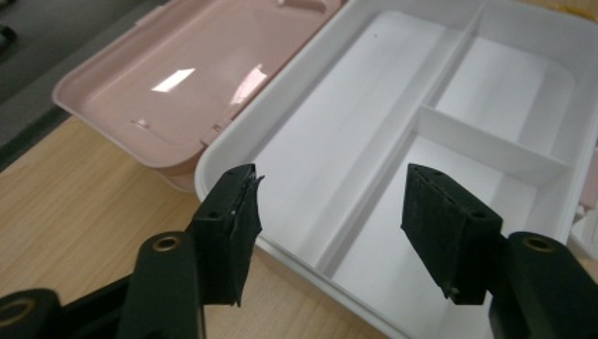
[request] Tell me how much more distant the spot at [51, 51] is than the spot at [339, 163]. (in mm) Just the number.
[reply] 1203
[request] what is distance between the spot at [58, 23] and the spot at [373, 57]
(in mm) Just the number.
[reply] 1884
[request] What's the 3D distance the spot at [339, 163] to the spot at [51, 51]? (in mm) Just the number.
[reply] 1756
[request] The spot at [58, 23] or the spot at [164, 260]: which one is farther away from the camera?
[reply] spot at [58, 23]
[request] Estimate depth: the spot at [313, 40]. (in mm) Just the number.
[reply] 209
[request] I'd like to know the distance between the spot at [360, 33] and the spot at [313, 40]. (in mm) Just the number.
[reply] 52
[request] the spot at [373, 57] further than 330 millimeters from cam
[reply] No.
